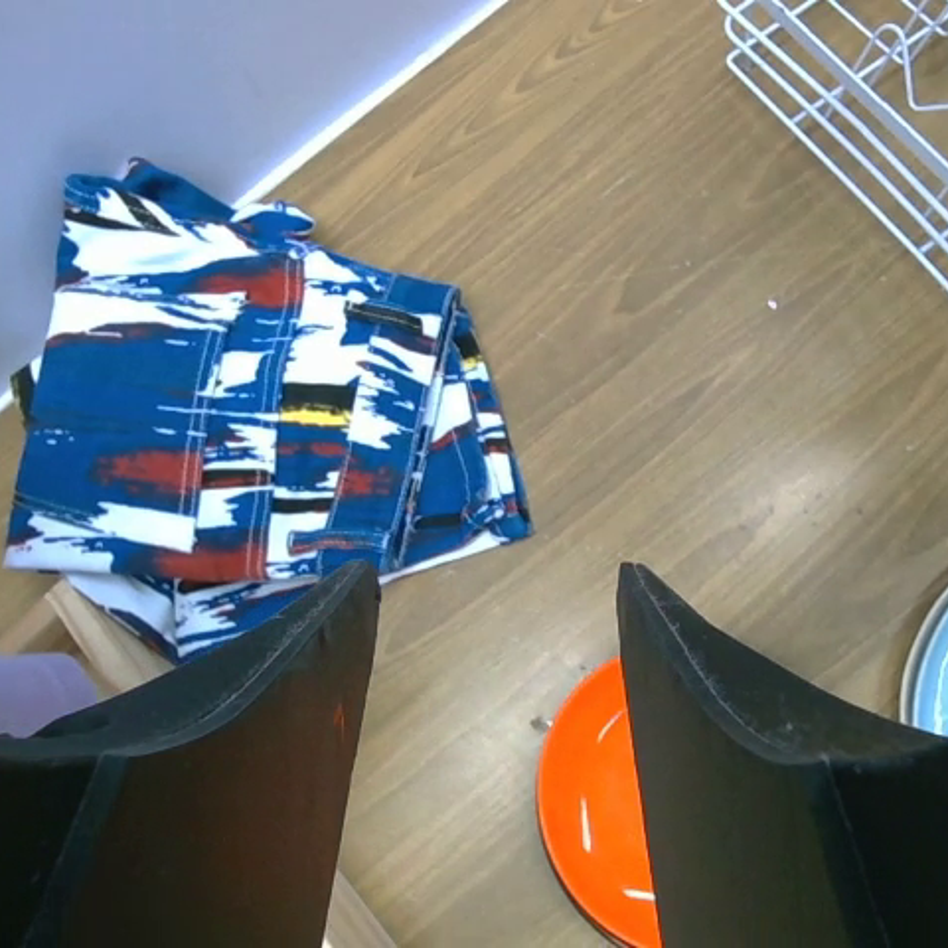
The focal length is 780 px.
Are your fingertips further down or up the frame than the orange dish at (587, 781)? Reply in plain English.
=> The fingertips are further up in the frame.
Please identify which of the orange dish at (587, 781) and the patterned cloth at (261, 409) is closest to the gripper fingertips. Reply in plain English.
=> For the orange dish versus the patterned cloth, the item nearer the tool tip is the orange dish.
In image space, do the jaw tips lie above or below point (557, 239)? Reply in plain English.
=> The jaw tips appear below point (557, 239) in the image.
